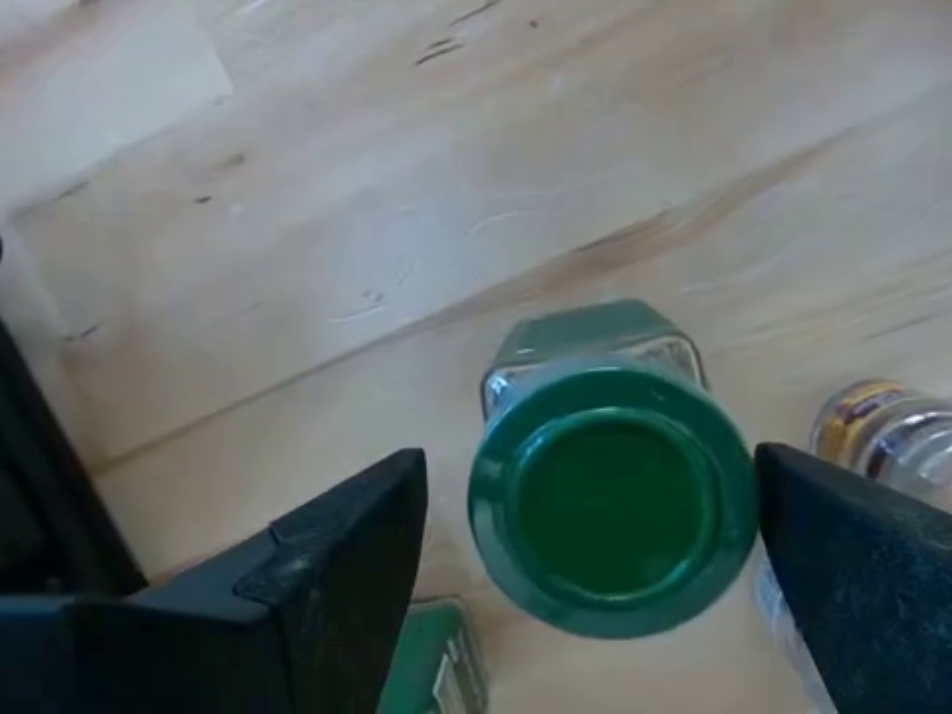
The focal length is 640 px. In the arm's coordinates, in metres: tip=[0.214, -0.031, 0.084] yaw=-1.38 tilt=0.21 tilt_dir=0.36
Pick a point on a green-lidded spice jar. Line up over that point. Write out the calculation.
Green-lidded spice jar: pixel (615, 492)
Spot straight below the gripper: (581, 473)
Error right in the picture: about 0.004 m
Error up in the picture: about 0.002 m
Picture right, in the arm's axes = (cos(yaw), sin(yaw)) = (cos(-1.38), sin(-1.38)) = (0.190, -0.982)
Picture up, in the arm's axes = (-sin(yaw), cos(yaw)) = (0.982, 0.190)
Move = error right * picture right + error up * picture up = 0.004 * (0.190, -0.982) + 0.002 * (0.982, 0.190) = (0.003, -0.004) m
New position = tip + move = (0.214, -0.031) + (0.003, -0.004) = (0.217, -0.035) m
Length of the move = sqrt(0.003^2 + (-0.004)^2) = 0.005 m
Lined up to begin with (within 0.02 m)? 0.005 < 0.02, so yes
